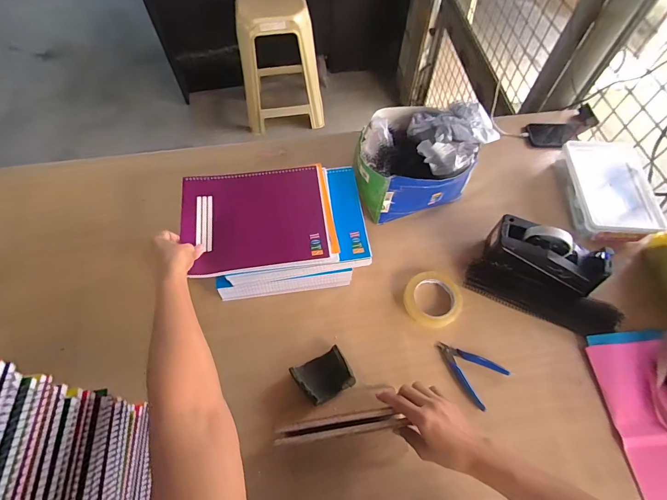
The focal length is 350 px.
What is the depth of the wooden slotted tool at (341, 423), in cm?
48.6
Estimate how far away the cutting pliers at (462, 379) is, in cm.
60.8
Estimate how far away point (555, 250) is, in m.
0.615
